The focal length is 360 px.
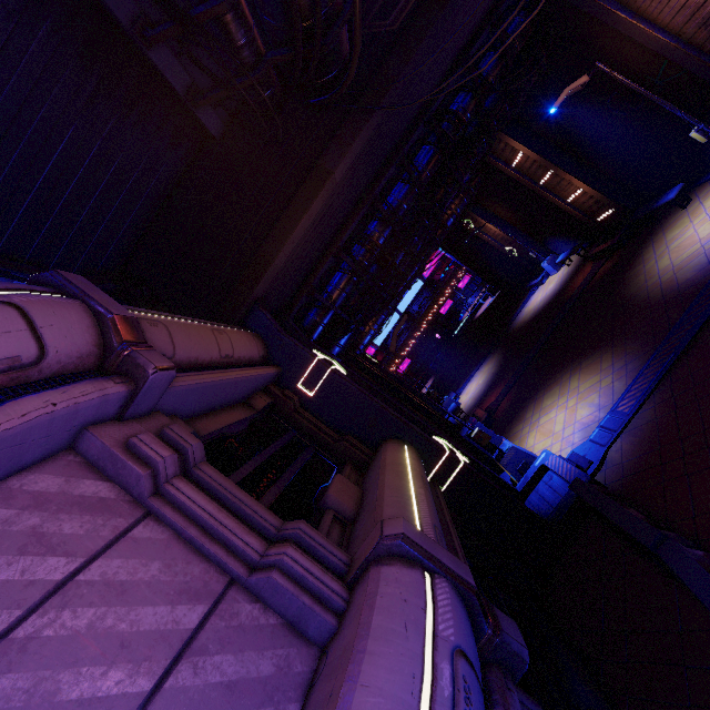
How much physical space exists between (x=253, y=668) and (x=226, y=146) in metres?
10.0

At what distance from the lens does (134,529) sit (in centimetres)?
313

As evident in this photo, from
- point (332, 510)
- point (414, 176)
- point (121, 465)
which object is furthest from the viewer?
point (414, 176)

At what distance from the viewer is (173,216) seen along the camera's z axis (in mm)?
9000

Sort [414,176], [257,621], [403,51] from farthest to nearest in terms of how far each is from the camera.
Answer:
[414,176]
[403,51]
[257,621]

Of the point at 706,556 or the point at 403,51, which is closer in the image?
the point at 706,556

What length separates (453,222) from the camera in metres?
21.8

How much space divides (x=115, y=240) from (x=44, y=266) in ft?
5.26

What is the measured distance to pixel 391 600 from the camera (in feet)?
9.62

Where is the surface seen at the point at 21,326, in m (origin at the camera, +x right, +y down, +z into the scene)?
(-2.90, -0.25, 3.08)

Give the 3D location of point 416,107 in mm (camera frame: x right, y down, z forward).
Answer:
(1795, -7230, 10352)

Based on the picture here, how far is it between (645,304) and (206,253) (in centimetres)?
1338

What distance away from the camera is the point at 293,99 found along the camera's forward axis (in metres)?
8.54

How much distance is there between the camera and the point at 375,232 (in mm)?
12172

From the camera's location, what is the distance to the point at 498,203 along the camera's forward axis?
23.6 meters

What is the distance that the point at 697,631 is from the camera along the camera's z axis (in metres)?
4.98

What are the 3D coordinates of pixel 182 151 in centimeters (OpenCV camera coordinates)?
(-418, -494, 861)

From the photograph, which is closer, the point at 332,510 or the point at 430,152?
the point at 332,510

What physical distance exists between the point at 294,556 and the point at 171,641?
3.69 feet

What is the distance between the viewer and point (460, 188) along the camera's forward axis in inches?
526

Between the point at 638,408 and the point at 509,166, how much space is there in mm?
15031

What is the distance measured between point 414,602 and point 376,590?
1.07 ft

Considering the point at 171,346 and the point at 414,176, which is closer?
the point at 171,346
